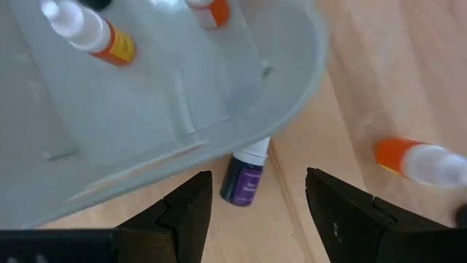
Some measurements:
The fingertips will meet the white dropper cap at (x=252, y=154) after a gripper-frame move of 0.1 in left, 0.1 in up and 0.8 in forward.
